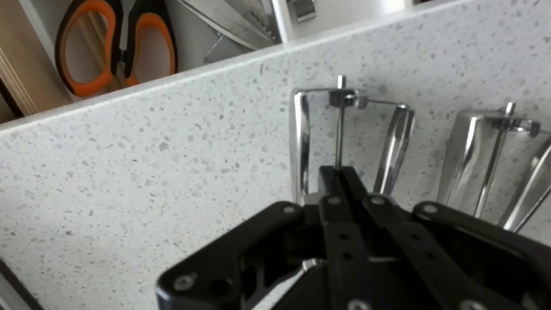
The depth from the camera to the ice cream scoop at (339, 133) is seventeen centimetres.
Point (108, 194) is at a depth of eighteen centimetres.
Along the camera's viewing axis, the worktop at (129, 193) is eighteen centimetres out.
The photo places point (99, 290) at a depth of twenty-two centimetres.
